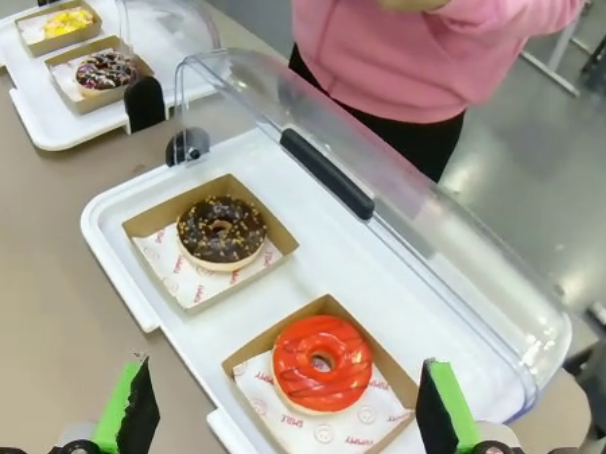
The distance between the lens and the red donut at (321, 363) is 44.5 centimetres.
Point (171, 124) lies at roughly 64.9 centimetres from the camera.
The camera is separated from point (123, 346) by 43.9 centimetres.
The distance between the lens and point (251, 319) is 47.4 centimetres.
